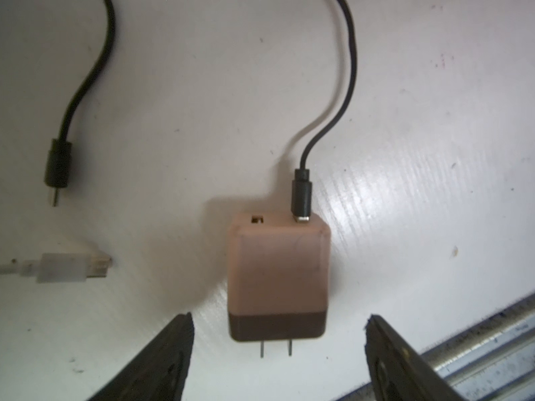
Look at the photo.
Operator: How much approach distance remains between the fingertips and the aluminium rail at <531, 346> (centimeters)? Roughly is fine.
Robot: 2 cm
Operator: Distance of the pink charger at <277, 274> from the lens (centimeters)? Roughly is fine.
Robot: 9 cm
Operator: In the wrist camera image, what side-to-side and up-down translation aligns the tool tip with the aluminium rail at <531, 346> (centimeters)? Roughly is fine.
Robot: right: 15 cm; down: 5 cm
